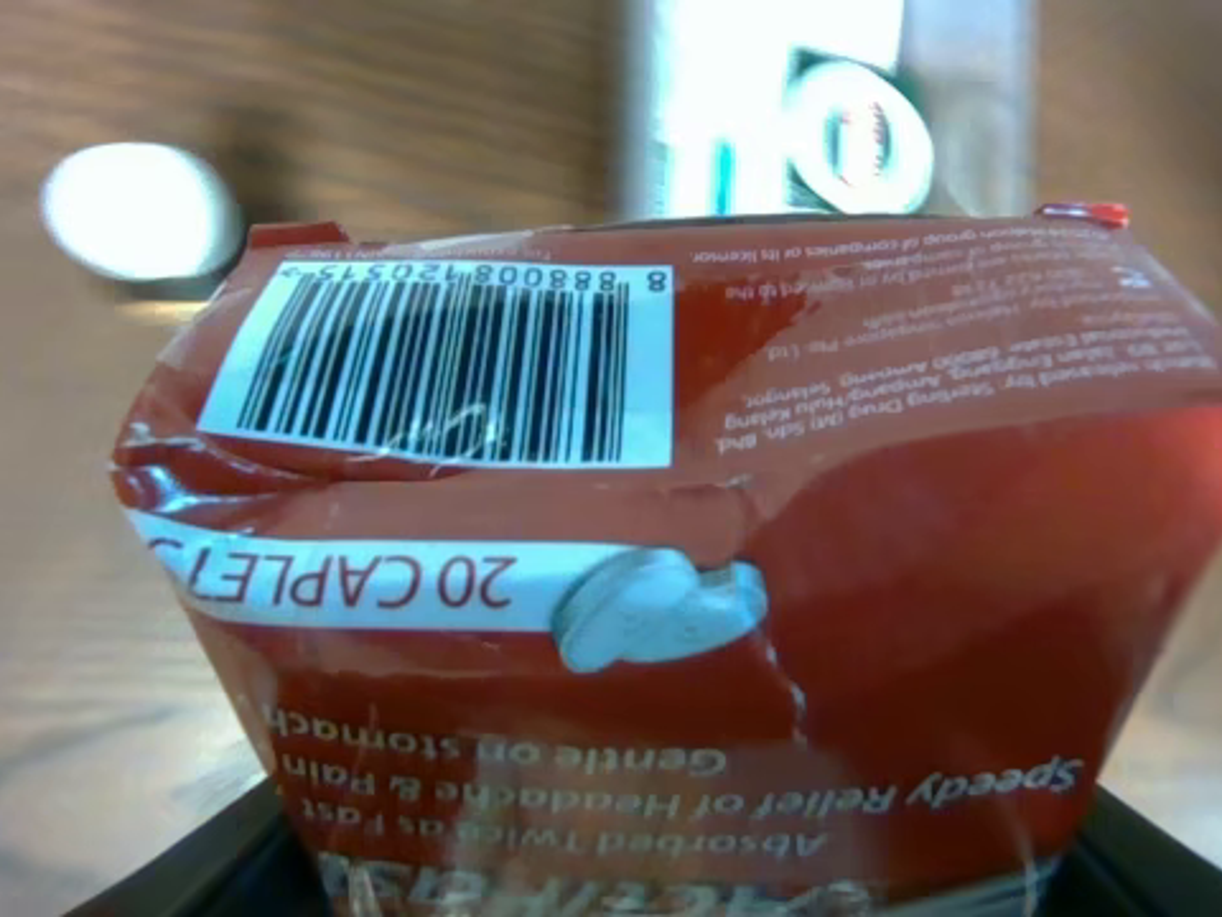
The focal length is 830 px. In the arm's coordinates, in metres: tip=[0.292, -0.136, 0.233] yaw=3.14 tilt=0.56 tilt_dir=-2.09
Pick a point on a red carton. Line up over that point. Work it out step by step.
Red carton: at (681, 526)
Where the gripper would land: (643, 752)
Gap right in the picture ≈ -0.011 m (measured in the arm's xy plane; from this camera angle, the point appears right of the landing spot)
Gap up in the picture ≈ 0.029 m
Picture right, in the arm's axes = (cos(yaw), sin(yaw)) = (cos(3.14), sin(3.14)) = (-1.000, 0.002)
Picture up, in the arm's axes = (-sin(yaw), cos(yaw)) = (-0.002, -1.000)
Move = gap right · picture right + gap up · picture up = -0.011 · (-1.000, 0.002) + 0.029 · (-0.002, -1.000) = (0.011, -0.029) m
Goal = tip + move = (0.292, -0.136) + (0.011, -0.029) = (0.303, -0.165) m
Distance to move = √(0.011² + (-0.029)²) = 0.031 m
Lined up before moving (within 0.02 m)? 0.031 ≥ 0.02, so no
